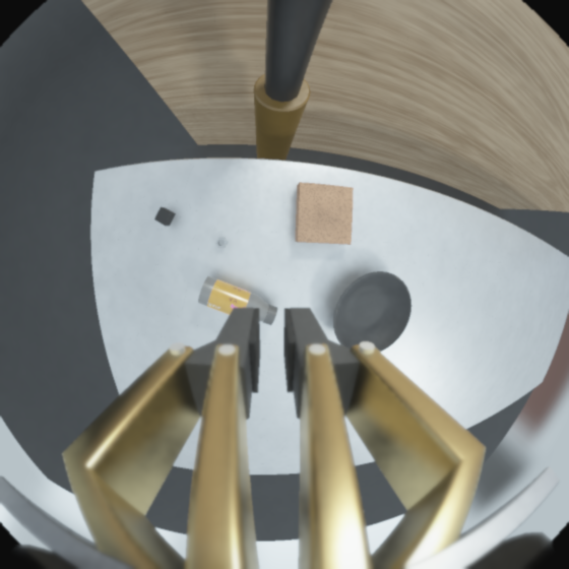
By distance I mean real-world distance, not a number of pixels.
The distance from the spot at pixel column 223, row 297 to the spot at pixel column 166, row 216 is 14.8 centimeters.
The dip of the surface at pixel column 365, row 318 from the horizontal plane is 0°.
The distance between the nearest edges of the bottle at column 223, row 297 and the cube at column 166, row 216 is 10.2 centimeters.
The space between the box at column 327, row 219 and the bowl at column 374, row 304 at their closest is 4.9 centimeters.
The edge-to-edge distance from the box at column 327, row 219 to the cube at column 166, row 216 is 18.7 centimeters.
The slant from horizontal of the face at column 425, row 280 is 0°.
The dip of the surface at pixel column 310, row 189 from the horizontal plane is 0°.
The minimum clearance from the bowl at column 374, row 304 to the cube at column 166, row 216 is 28.1 centimeters.
